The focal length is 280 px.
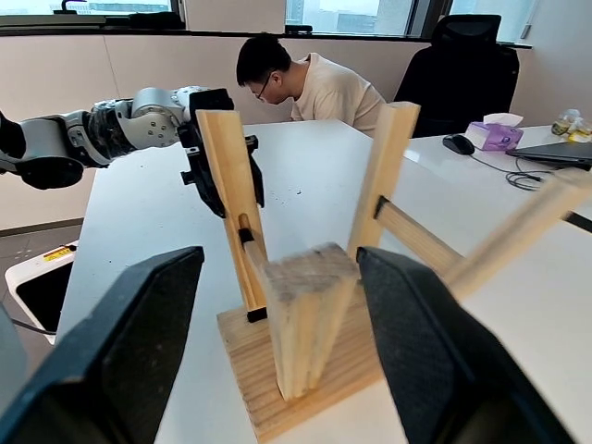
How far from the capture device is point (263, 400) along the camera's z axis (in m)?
0.256

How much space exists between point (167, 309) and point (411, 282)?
62 millimetres

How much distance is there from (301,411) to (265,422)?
1.26 inches

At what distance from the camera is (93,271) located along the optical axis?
0.398 metres

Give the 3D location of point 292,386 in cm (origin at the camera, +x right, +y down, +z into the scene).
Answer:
(0.1, 12.3, 23.3)

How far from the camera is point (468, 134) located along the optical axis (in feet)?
2.818

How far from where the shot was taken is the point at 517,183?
0.666m

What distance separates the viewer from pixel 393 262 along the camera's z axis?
0.259 feet

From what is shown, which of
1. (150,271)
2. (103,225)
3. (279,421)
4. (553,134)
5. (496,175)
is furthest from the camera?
(553,134)

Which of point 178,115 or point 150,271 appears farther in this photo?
point 178,115

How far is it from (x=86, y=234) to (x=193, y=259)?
18.71 inches

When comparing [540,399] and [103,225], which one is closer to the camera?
[540,399]

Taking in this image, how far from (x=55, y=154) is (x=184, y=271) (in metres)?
0.347

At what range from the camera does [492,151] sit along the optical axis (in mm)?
822

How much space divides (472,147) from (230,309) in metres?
0.813

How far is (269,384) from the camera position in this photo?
26.5cm

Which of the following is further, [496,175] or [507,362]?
[496,175]

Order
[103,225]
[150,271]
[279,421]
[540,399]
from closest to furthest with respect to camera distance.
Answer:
[540,399]
[150,271]
[279,421]
[103,225]

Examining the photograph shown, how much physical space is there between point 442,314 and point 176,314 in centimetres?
6.7

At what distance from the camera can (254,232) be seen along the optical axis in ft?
0.932

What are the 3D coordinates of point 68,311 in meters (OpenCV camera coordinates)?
(-0.273, 0.090, 0.345)

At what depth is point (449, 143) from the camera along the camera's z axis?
830 millimetres

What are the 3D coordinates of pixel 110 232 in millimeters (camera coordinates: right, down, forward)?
(-298, -8, 465)
